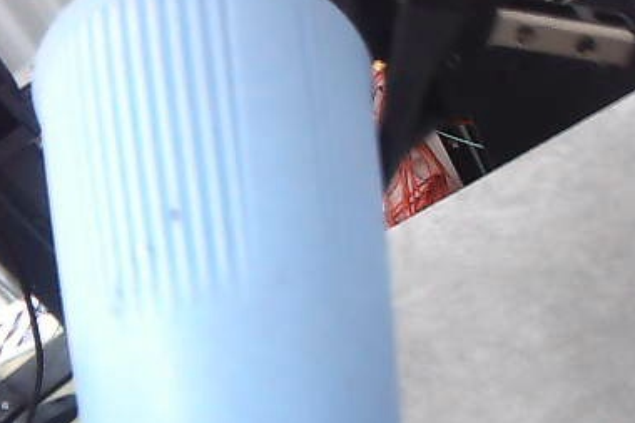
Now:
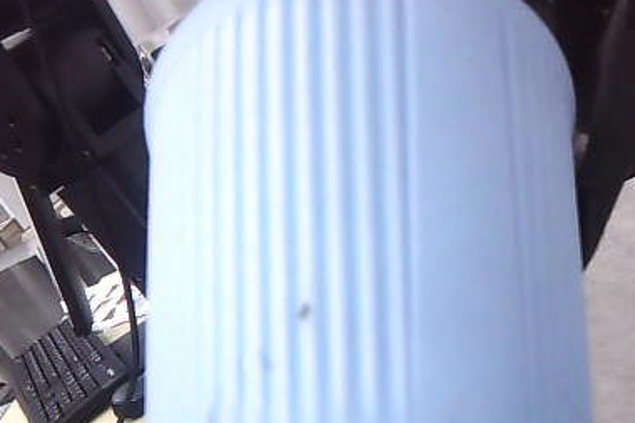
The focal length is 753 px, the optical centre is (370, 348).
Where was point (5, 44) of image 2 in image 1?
out of view
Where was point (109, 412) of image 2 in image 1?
out of view
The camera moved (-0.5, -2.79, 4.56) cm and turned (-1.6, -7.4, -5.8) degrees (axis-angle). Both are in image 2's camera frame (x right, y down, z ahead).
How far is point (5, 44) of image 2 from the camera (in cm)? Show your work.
In image 1: out of view, so can't triangulate
Depth ≈ 38.0 cm
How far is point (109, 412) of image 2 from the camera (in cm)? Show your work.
In image 1: out of view, so can't triangulate
Depth ≈ 99.3 cm
